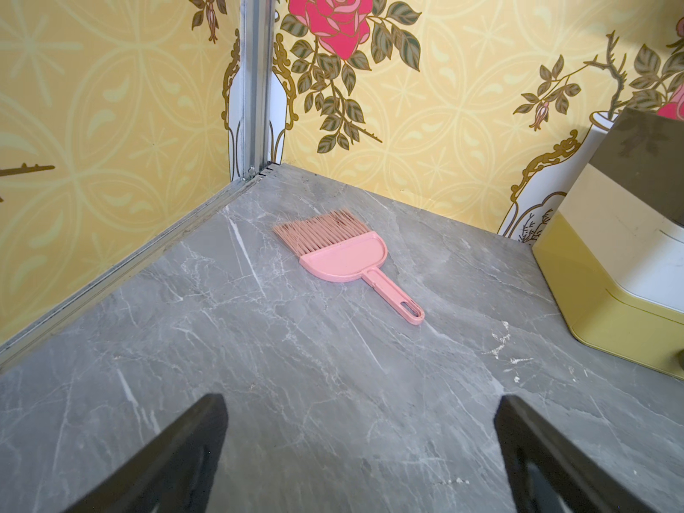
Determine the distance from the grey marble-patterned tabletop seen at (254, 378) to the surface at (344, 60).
439 millimeters
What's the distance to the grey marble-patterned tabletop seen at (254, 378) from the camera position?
225 millimeters
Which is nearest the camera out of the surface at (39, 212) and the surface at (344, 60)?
The surface at (39, 212)
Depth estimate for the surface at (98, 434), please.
184 millimeters
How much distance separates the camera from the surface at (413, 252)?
402 millimeters
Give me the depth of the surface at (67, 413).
190 millimeters
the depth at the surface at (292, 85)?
480 millimeters
